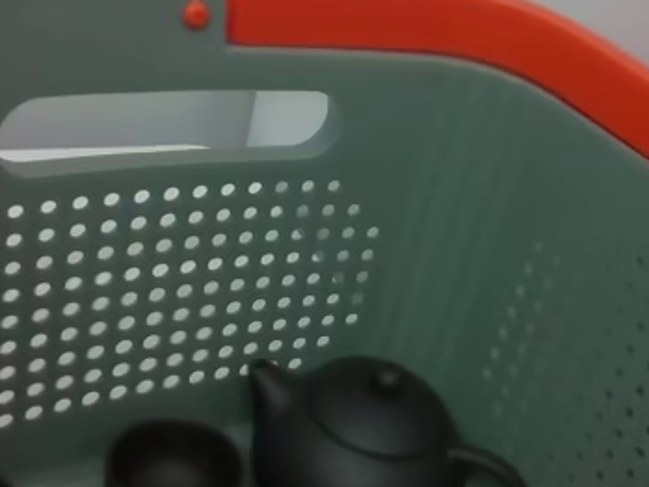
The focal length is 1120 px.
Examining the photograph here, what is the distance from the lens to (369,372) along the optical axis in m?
0.430

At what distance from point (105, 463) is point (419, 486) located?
0.113 m

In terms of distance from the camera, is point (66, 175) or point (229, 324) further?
point (229, 324)

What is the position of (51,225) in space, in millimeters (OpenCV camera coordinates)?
(-83, -5, 356)

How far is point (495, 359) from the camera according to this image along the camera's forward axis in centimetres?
44.4

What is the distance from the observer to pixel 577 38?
38.1cm

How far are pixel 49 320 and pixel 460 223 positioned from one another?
152 millimetres

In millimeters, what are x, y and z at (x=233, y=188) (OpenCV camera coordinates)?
(-31, -19, 391)

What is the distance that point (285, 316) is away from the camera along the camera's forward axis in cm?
43.6

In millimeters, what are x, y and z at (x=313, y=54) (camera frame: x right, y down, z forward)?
(-4, -62, 370)

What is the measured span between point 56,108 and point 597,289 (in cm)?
34.2

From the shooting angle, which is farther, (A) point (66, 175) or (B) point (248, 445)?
(B) point (248, 445)

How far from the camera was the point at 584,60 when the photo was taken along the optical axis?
15.01 inches

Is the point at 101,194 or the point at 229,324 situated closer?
the point at 101,194

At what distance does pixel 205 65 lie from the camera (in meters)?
0.352

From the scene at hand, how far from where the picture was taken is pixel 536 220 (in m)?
0.409

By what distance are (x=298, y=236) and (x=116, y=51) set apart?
0.371 ft

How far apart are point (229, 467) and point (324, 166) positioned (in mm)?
115

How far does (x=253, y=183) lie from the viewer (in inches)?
15.43

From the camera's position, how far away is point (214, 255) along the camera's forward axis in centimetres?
40.1
